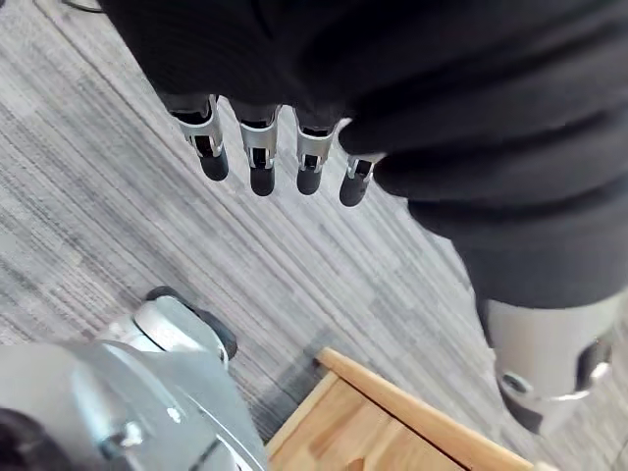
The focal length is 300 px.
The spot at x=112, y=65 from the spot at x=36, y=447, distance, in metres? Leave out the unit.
0.614

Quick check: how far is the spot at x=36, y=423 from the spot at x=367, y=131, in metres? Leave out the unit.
0.152

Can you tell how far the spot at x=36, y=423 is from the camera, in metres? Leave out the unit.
0.107

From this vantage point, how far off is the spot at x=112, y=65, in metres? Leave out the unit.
0.509

